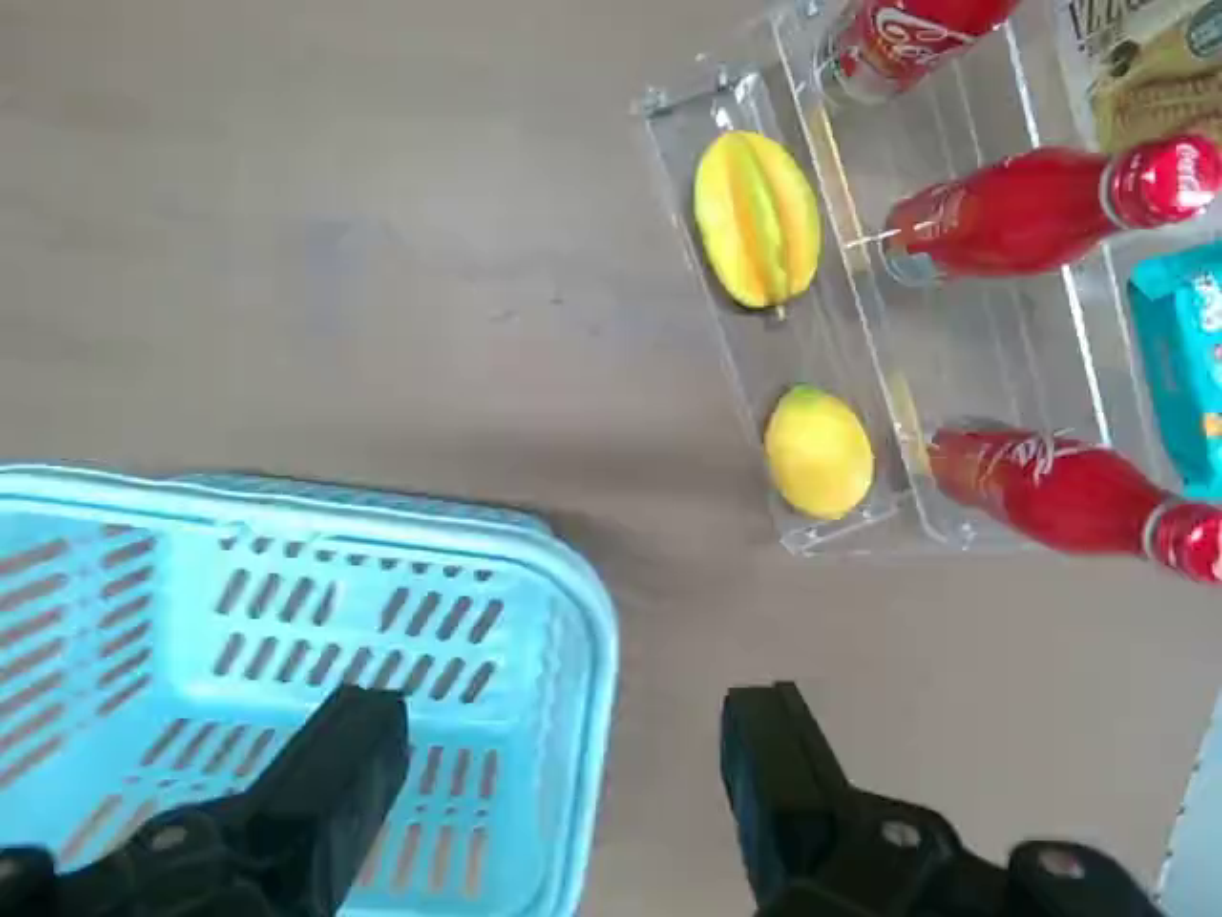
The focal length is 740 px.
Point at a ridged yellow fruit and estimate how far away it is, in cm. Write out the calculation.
Location: (755, 216)
Opposite edges: (757, 132), (757, 308)
Span in pixels = 308 − 132 = 176 px
Real span ≈ 10.1 cm
Distance from the camera = focal length × real span / span in pixels = 740 × 10.1 / 176 = 42.5 cm
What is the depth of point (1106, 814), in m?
0.583
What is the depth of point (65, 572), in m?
0.402
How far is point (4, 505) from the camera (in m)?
0.314
